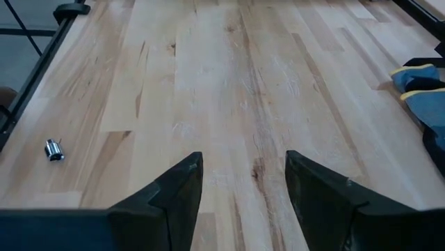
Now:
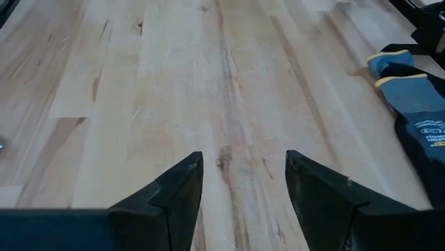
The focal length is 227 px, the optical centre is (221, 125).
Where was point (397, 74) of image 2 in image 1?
[422, 87]
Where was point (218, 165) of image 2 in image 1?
[253, 176]
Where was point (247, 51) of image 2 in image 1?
[273, 69]
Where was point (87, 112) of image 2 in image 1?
[132, 126]
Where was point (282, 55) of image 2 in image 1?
[307, 71]
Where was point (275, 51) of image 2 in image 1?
[300, 68]
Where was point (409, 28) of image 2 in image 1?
[433, 42]
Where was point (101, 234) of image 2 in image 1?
on the gripper
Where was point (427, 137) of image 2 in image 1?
out of view
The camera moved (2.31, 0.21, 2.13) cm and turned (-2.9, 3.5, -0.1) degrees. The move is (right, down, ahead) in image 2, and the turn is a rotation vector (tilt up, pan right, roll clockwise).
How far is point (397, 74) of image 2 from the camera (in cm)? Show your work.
In image 1: (422, 87)
Lens distortion: small
Without the rotation = (422, 87) rotated by (2.9, -3.5, 0.1) degrees = (400, 78)
Parallax in y = 78 - 74 = 4 px, too small to triangulate
Depth ~ 33.5 cm
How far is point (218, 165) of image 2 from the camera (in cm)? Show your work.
In image 1: (253, 176)
Lens distortion: small
Without the rotation = (253, 176) rotated by (2.9, -3.5, 0.1) degrees = (239, 164)
Parallax in x = 239 - 218 = 21 px
Pixels from centre = 239 - 221 = 18 px
Depth = (focal length * move right - pixels from centre * move ahead) / parallax = (227 * 2.31 - 18 * 2.13) / 21 = (524.37 - 38.34) / 21 = 486.03 / 21 = 23.1 cm
